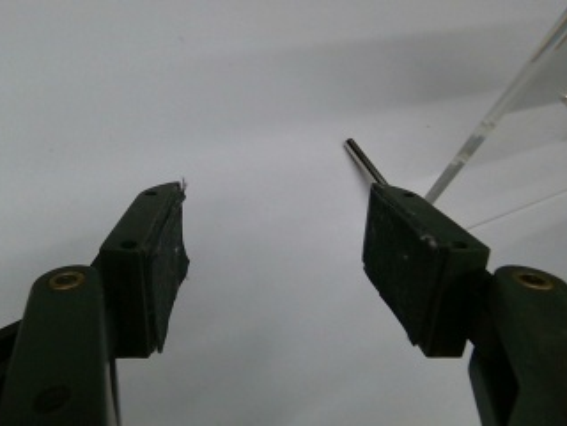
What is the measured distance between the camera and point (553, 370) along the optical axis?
0.057 meters

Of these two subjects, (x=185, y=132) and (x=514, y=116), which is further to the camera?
(x=514, y=116)

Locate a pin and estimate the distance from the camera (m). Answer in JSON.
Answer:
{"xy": [364, 162], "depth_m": 0.219}

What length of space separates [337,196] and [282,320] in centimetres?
7.5

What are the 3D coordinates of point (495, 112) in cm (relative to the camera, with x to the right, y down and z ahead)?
(15.2, -7.2, 29.0)

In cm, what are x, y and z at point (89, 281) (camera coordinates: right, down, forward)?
(-3.6, 1.3, 6.8)

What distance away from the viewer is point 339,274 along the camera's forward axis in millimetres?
187

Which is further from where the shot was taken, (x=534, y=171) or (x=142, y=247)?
(x=534, y=171)

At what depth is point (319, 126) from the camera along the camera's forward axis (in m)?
0.228

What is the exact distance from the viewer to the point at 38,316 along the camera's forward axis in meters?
0.059

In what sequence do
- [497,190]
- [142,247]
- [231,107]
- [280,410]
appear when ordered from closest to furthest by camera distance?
[142,247] → [280,410] → [231,107] → [497,190]

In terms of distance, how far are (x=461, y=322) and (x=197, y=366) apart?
0.102 meters

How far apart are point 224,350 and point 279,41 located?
0.195m

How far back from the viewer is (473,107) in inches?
11.20

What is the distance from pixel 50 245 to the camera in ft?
0.494

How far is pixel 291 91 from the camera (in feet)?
0.769

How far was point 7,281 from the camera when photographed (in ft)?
0.457

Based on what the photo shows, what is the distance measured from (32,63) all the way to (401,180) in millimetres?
209
